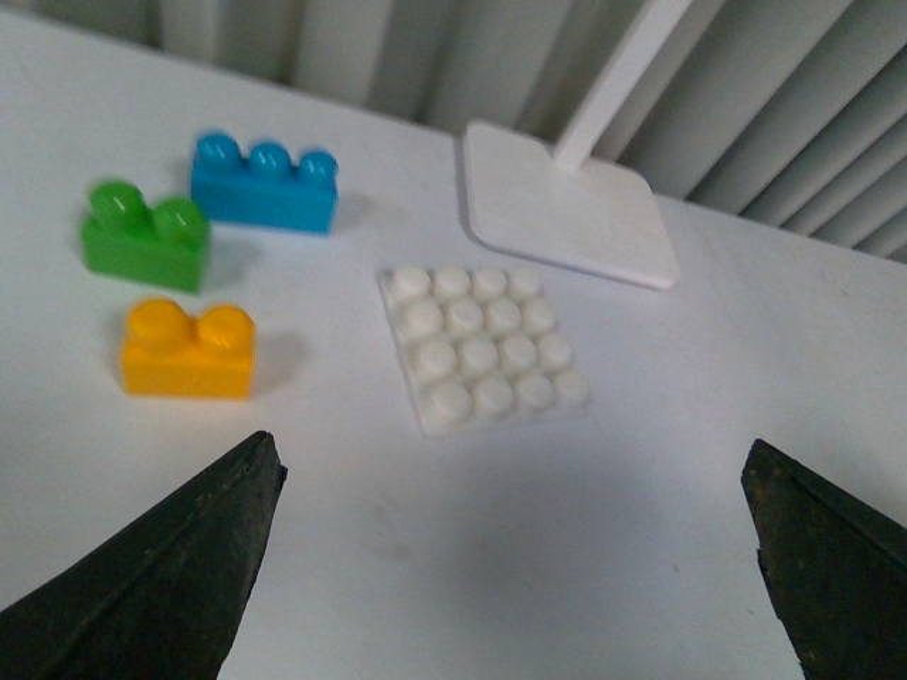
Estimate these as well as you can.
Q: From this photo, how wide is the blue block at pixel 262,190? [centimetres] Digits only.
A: 5.8
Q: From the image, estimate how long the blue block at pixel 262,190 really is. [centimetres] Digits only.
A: 9.3
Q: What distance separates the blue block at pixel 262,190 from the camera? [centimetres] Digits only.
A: 37.7
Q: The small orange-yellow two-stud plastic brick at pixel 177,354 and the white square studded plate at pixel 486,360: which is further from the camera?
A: white square studded plate
